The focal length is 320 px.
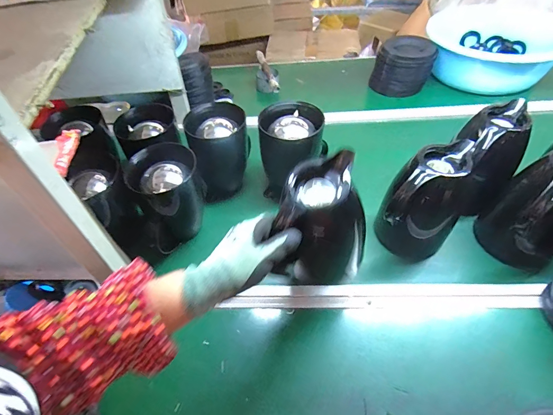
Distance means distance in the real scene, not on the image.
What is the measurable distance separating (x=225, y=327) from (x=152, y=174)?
305 millimetres

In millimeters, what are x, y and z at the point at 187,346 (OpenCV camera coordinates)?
(-153, 234, 524)

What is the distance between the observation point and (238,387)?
1.629ft

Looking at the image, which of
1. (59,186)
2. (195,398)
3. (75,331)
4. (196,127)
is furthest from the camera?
(196,127)

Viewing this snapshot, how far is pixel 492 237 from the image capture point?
658 mm

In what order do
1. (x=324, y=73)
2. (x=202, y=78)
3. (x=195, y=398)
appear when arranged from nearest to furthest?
(x=195, y=398), (x=202, y=78), (x=324, y=73)

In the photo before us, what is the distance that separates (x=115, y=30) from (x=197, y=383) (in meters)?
0.786

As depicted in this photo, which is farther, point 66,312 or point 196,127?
point 196,127

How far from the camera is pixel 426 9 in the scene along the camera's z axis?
160.1 centimetres

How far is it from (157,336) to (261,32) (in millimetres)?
1609

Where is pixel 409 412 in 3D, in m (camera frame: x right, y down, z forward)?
(0.188, 0.295, 0.484)

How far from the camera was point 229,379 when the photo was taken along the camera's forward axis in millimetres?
503

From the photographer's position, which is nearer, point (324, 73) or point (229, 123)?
point (229, 123)

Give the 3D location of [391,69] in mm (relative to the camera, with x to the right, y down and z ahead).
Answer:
(352, -431, 1044)

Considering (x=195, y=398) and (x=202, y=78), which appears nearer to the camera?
(x=195, y=398)

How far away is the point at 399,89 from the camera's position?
3.482 feet

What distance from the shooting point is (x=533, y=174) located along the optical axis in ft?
1.928

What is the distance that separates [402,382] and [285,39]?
1529mm

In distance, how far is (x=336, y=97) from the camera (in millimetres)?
1097

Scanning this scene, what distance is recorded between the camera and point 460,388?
502mm

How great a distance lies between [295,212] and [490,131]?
1.348 ft

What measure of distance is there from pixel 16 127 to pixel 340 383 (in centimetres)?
53.4

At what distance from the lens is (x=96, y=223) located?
41.6 cm
